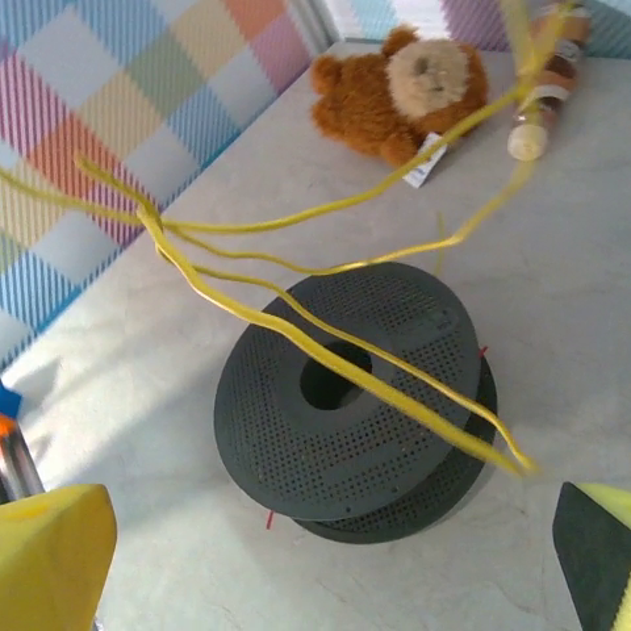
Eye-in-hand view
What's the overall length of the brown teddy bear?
178 mm.
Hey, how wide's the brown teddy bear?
117 mm.
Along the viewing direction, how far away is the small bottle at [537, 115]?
469 mm.
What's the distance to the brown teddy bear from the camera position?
528 mm.
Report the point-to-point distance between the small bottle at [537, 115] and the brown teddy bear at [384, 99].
151 mm.
